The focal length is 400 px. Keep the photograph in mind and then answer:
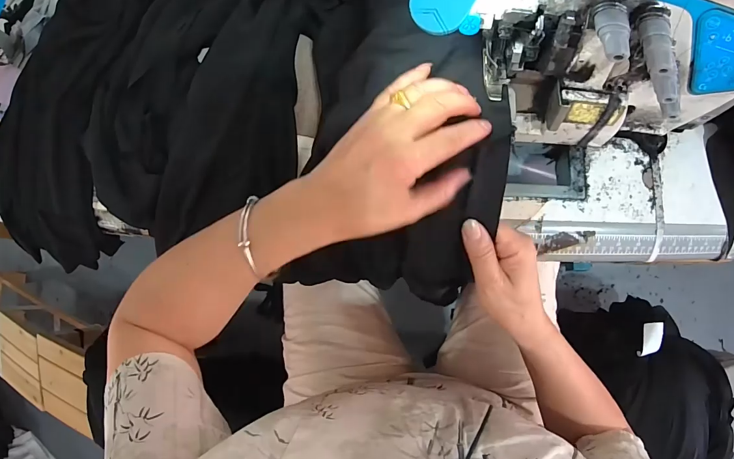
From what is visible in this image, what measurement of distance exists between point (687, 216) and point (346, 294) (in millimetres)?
463

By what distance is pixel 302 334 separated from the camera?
0.564 meters

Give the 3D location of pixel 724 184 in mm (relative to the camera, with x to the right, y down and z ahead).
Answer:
(419, -46, 329)

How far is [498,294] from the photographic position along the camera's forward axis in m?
0.303

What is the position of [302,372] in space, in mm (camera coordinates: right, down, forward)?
(-99, 208, 555)

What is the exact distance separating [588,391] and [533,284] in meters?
0.138

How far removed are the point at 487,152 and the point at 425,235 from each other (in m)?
0.087

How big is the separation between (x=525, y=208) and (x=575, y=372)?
0.171 metres

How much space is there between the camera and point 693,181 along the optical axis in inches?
13.41

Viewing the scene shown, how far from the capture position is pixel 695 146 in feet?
1.123

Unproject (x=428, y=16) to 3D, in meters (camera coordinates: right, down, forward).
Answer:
(0.029, -0.108, 0.180)

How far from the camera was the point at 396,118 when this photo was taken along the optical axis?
0.831 ft

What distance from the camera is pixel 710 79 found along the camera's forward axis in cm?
21.4

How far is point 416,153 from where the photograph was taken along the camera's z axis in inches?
9.80

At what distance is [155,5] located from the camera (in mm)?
411

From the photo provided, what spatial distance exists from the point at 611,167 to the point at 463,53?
212 mm

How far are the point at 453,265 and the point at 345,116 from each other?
16.0 cm

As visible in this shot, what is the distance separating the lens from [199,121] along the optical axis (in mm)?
376
